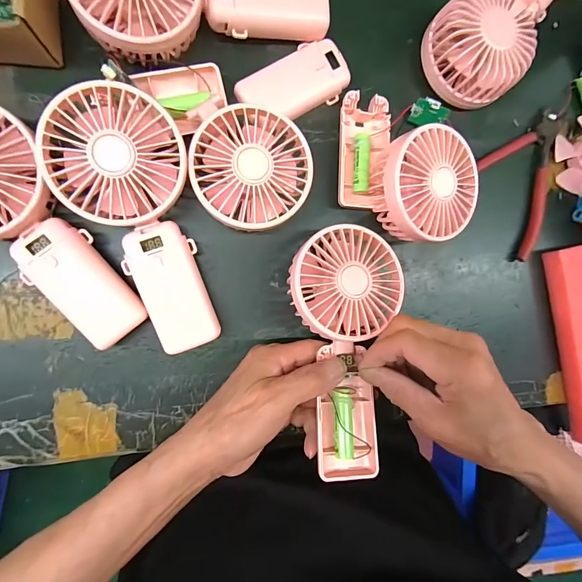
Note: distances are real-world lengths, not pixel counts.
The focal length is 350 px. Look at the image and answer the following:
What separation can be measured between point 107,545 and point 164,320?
144 mm

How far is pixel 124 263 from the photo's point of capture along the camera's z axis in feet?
0.835

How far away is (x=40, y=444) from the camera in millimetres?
273

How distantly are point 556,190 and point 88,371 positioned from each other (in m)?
0.456

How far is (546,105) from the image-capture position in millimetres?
340

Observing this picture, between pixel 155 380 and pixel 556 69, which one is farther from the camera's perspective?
pixel 556 69

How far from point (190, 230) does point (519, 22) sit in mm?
322

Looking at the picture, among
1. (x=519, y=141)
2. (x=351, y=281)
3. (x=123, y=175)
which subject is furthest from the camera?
(x=519, y=141)

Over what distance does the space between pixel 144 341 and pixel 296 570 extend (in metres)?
0.201

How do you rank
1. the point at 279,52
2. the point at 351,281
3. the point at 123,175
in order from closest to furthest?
the point at 123,175 < the point at 351,281 < the point at 279,52

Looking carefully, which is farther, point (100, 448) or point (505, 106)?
point (505, 106)

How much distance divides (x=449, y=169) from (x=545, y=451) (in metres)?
0.212

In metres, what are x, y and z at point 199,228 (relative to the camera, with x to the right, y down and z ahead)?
(-0.076, -0.052, 0.293)

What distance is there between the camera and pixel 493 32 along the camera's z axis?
28.1 cm

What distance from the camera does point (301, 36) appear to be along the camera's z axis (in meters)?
0.288

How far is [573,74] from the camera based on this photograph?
0.349 metres

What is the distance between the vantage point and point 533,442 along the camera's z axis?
238 mm

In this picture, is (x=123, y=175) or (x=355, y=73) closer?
(x=123, y=175)

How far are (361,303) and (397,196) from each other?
3.28 inches

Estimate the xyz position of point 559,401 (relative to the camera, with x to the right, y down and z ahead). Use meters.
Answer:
(0.267, 0.110, 0.353)

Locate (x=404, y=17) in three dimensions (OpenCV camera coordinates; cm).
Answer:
(10.1, -24.5, 31.5)

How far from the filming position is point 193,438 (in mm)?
225

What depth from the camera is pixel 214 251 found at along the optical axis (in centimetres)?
29.4
